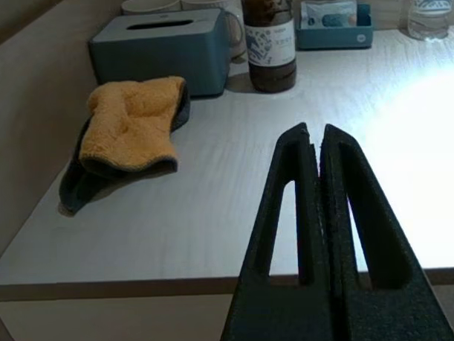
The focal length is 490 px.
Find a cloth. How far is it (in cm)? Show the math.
Pixel: (123, 152)
Edges: (80, 135), (176, 158)
Apparent size = √((176 − 80)² + (158 − 135)²) = 99 px
Physical size ≈ 9.7 cm
Depth = focal length × physical size ÷ apparent size = 490 × 9.7 ÷ 99 = 48.0 cm
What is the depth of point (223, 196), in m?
0.467
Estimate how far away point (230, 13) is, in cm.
70.5
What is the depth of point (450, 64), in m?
0.672
